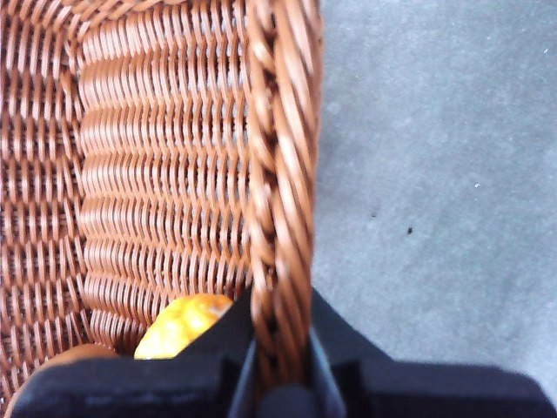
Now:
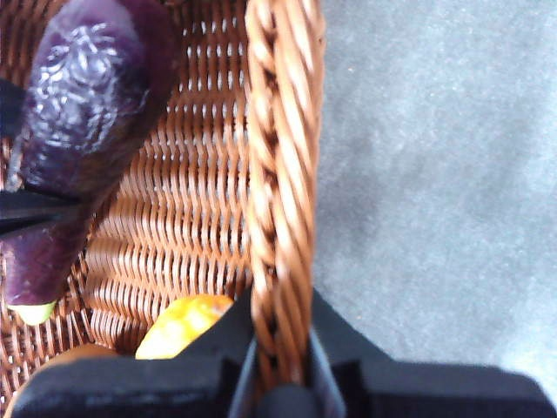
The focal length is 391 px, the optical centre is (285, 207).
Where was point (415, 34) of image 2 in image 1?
hidden
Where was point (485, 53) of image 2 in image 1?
hidden
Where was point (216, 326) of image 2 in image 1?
on the gripper
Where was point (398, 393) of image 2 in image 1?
on the gripper
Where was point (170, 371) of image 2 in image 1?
on the gripper
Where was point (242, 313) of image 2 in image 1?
on the gripper
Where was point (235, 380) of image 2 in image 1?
on the gripper
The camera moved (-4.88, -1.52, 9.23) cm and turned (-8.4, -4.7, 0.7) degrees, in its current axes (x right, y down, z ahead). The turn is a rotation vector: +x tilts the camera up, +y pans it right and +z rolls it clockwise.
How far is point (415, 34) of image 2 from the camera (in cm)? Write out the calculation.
In image 1: hidden, so can't triangulate
Depth by eye ≈ 18.9 cm
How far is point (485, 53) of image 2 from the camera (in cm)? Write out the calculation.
In image 1: hidden, so can't triangulate
Depth by eye ≈ 17.4 cm
